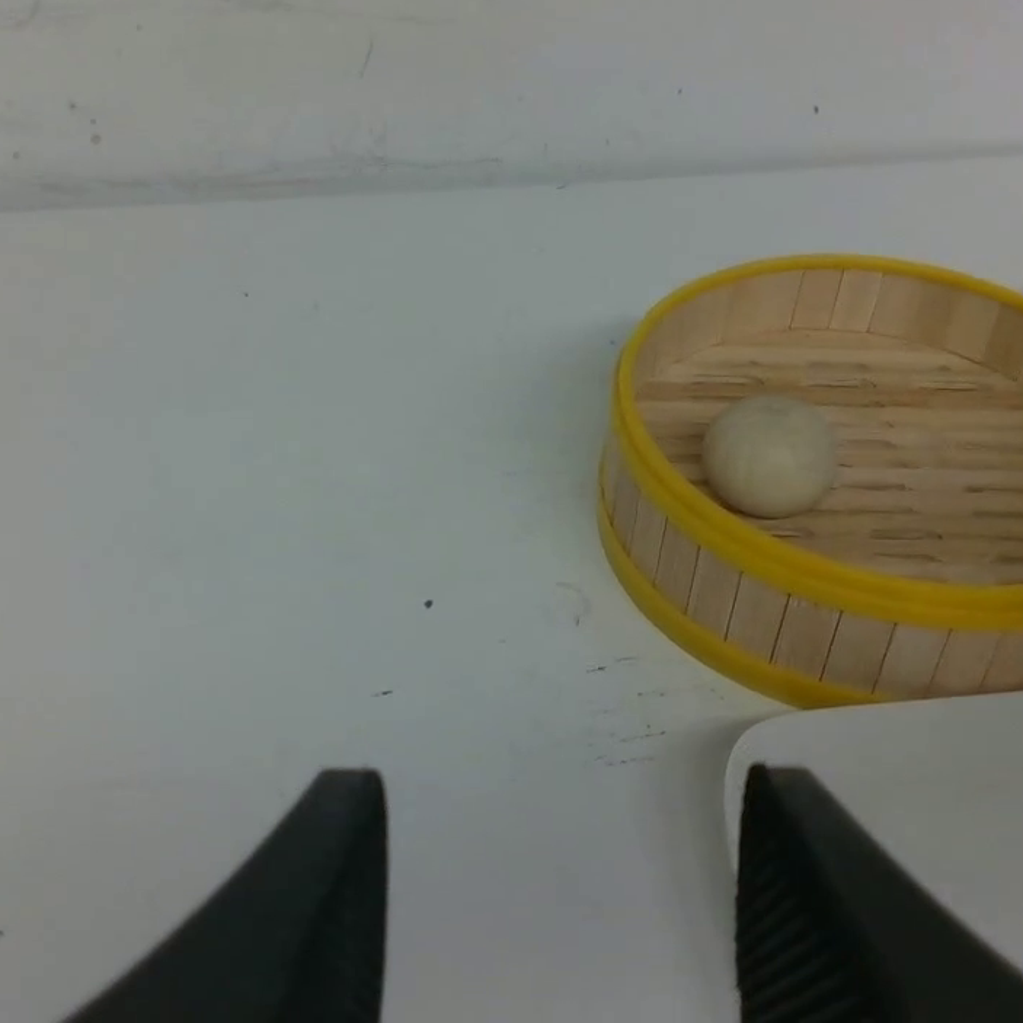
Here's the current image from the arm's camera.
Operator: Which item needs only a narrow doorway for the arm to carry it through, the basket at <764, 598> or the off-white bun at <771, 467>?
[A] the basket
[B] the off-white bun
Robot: [B]
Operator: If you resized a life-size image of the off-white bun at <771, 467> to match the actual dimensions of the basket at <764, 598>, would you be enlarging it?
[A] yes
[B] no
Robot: [A]
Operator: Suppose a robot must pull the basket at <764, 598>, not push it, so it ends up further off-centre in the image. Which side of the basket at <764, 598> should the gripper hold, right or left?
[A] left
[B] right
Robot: [B]
